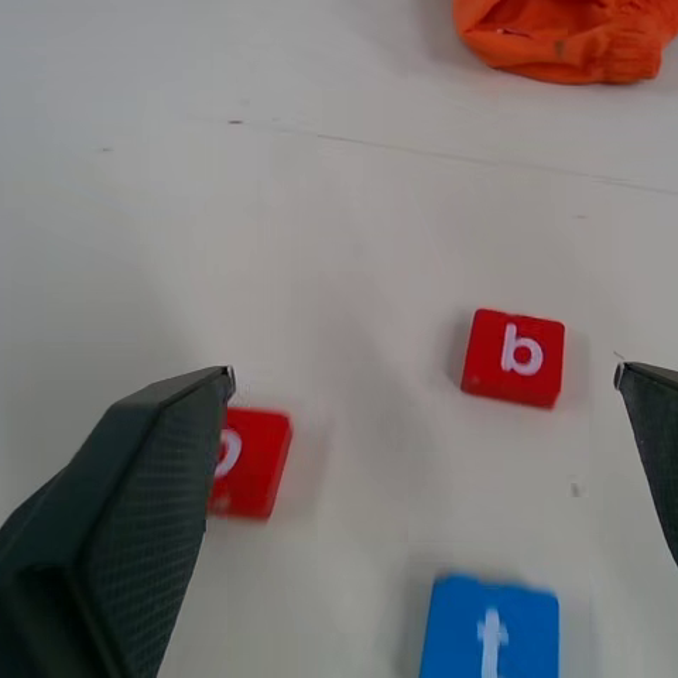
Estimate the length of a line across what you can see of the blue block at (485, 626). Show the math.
Actual size ≈ 3.2 cm
Edges: (427, 626), (558, 626)
Size in the image = 558 − 427 = 131 px
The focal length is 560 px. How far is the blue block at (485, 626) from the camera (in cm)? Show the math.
Distance = focal length × actual size ÷ size in the image = 560 × 3.2 ÷ 131 = 13.7 cm
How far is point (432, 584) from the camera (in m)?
0.156
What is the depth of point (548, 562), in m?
0.157
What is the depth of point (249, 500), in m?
0.156
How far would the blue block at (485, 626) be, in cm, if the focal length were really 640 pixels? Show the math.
Distance = focal length × actual size ÷ size in the image = 640 × 3.2 ÷ 131 = 15.6 cm
